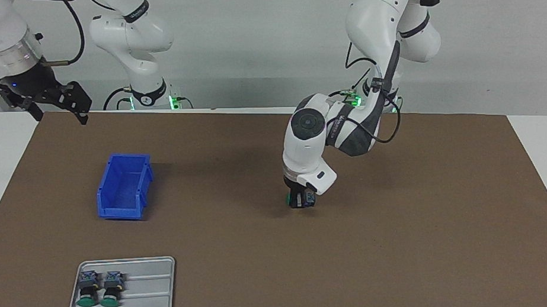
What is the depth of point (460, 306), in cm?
87.1
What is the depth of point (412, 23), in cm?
102.9
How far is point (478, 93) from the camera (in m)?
2.033
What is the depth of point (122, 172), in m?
1.074
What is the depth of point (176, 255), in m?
0.936
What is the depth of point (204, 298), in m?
0.877
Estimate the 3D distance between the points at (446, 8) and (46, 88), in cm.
166.7
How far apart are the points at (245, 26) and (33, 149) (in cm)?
102.1
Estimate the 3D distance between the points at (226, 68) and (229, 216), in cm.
106.7
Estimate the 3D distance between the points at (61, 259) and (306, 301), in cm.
62.4
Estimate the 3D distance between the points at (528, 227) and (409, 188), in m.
0.327
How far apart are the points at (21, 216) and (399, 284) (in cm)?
101.1
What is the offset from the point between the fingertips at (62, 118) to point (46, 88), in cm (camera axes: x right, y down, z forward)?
3.5, -3.1, -11.2
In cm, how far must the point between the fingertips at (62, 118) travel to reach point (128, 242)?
36.6
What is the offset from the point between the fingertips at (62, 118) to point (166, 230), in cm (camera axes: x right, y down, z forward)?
14.1, 25.7, 25.1
